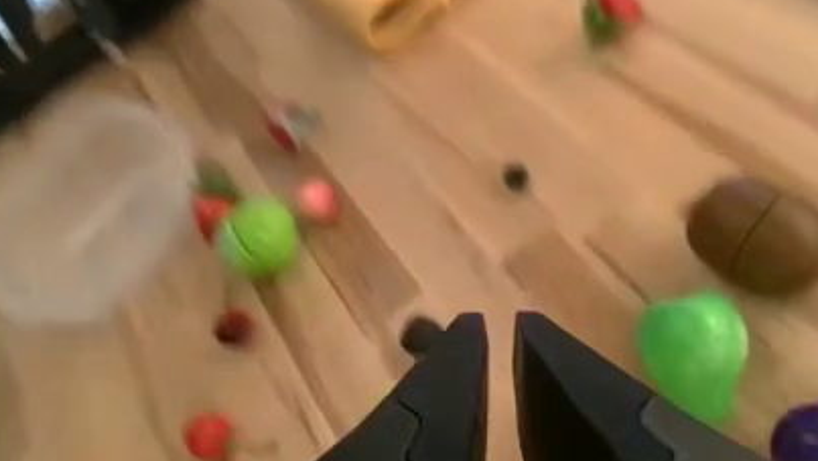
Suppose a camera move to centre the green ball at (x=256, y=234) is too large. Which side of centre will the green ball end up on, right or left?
Right.

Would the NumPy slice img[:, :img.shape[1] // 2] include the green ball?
Yes.

